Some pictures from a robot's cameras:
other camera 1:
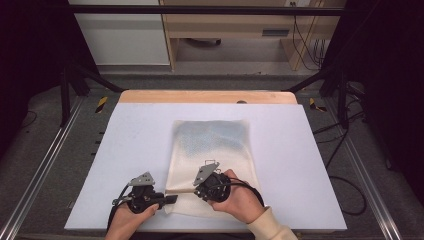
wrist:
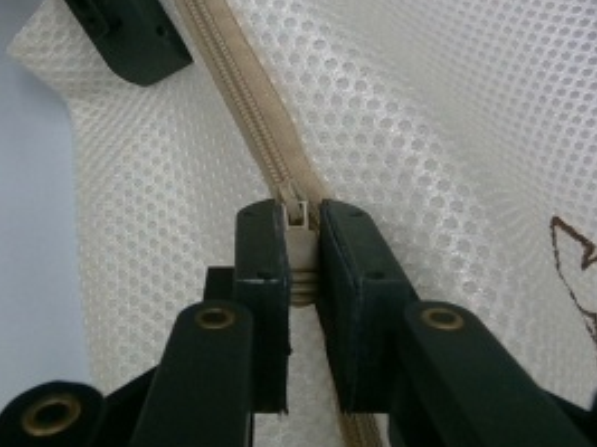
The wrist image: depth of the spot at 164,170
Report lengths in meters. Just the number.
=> 0.143
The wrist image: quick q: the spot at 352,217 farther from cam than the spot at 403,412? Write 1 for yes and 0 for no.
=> 1
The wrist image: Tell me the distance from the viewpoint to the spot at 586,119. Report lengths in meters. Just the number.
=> 0.162
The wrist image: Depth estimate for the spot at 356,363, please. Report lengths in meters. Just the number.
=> 0.077
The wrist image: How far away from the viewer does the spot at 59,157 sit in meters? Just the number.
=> 0.168
